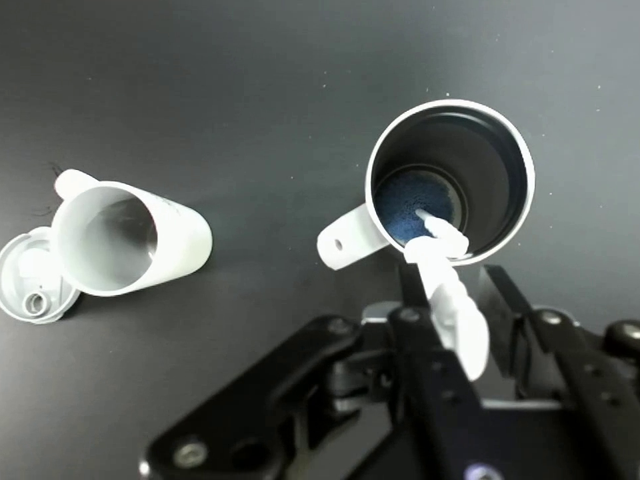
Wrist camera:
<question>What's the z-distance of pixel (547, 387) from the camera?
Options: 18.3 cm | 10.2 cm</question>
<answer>10.2 cm</answer>
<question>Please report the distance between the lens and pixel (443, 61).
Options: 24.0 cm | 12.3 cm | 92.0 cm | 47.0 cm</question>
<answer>47.0 cm</answer>
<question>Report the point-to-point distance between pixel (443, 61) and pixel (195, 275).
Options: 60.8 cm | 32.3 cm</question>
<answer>32.3 cm</answer>
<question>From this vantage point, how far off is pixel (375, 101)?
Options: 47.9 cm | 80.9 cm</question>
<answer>47.9 cm</answer>
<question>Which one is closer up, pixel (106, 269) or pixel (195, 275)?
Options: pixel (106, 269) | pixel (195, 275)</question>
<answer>pixel (106, 269)</answer>
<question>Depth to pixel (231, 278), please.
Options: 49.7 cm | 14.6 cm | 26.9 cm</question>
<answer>49.7 cm</answer>
